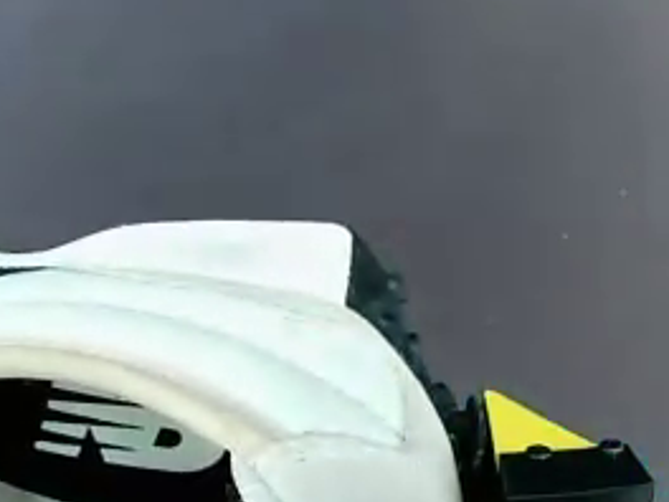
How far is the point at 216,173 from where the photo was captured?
0.263 m

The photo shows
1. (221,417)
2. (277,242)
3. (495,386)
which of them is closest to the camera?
(221,417)

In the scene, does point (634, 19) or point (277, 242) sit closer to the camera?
point (277, 242)

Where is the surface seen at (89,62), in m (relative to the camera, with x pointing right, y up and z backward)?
(-0.143, 0.100, -0.268)

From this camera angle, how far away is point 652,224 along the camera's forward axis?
26.1cm

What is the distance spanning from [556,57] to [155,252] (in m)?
0.252

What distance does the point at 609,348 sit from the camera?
25.5 cm

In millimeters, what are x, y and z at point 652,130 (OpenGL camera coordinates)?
(183, 68, -266)

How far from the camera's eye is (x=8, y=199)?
10.28 inches

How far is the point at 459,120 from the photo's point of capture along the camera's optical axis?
0.266m

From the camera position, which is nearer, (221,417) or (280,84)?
(221,417)

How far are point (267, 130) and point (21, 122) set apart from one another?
14.9cm

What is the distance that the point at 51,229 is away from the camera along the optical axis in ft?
0.852

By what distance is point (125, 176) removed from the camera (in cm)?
26.2

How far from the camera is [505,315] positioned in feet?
0.843

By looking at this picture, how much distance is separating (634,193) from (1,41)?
391mm

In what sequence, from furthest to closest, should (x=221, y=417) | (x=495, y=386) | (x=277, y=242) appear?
1. (x=495, y=386)
2. (x=277, y=242)
3. (x=221, y=417)

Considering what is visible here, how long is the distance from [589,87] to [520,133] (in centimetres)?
5.4

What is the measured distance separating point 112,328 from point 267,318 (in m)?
0.026

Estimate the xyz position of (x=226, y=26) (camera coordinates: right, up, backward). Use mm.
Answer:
(-63, 119, -270)

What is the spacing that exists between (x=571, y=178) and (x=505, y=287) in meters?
0.070

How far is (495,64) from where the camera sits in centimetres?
26.9

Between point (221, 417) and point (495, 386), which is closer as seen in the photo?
point (221, 417)
